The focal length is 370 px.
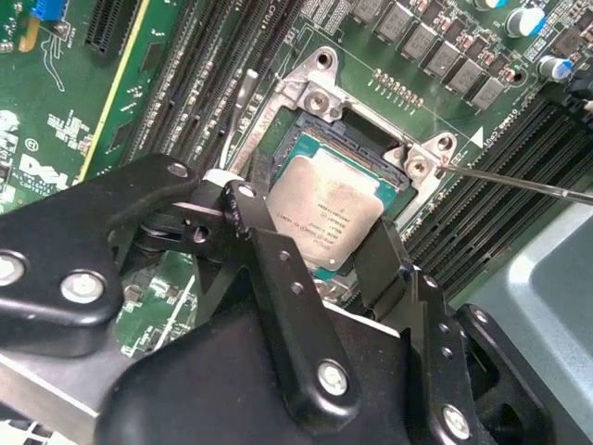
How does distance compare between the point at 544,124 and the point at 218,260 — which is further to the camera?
the point at 544,124

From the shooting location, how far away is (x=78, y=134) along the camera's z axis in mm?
145

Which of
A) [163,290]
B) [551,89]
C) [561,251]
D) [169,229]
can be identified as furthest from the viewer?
[163,290]

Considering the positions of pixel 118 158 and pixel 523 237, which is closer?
pixel 118 158

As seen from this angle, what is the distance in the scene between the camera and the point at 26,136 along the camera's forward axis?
0.146 m

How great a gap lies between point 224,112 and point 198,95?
0.011 m

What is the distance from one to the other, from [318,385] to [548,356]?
0.400 ft

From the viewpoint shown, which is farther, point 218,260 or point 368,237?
point 368,237

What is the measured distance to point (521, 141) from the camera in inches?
5.55

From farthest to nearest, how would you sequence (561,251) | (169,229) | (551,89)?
(561,251), (551,89), (169,229)

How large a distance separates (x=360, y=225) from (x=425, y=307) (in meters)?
0.054

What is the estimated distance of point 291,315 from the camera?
6.9cm

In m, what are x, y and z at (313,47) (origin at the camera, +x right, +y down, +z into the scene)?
(0.007, -0.061, 0.128)

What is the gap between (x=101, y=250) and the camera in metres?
0.066

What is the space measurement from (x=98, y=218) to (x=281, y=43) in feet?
0.291

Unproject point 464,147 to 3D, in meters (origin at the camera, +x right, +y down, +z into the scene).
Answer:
(0.067, -0.029, 0.144)

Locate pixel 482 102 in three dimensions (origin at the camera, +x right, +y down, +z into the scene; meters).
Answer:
(0.067, -0.042, 0.130)

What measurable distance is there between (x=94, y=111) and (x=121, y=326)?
114mm

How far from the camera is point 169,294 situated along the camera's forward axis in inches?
7.23

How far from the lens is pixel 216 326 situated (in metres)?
0.067

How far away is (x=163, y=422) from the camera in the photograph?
4.9 centimetres

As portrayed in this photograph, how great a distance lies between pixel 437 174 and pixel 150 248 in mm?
110

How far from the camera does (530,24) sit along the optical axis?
4.55 inches
